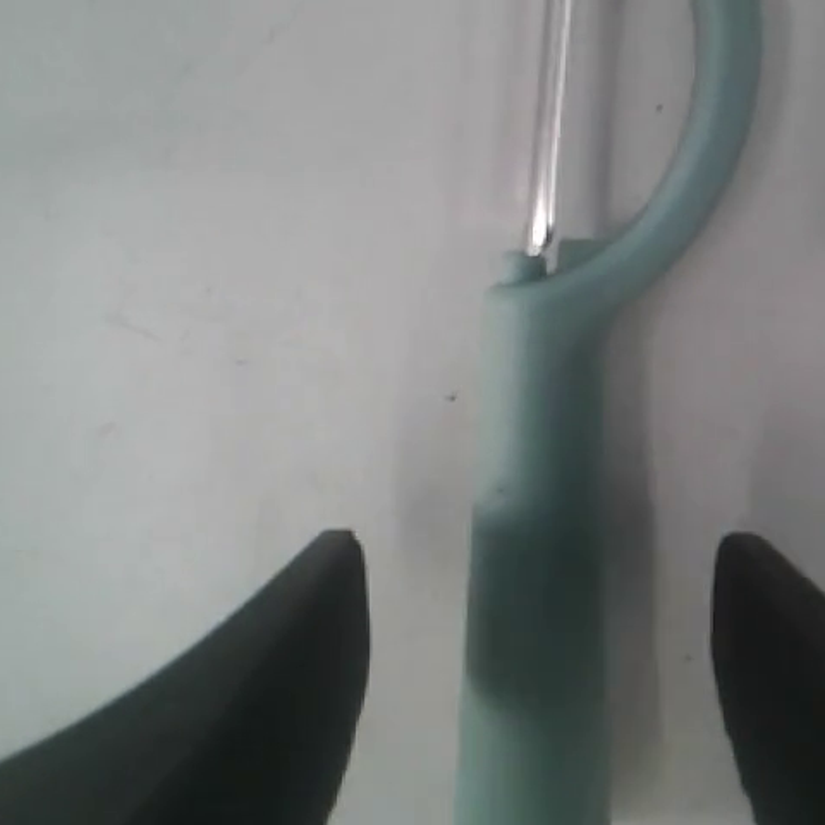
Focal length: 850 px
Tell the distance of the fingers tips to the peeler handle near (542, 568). 0.6 cm
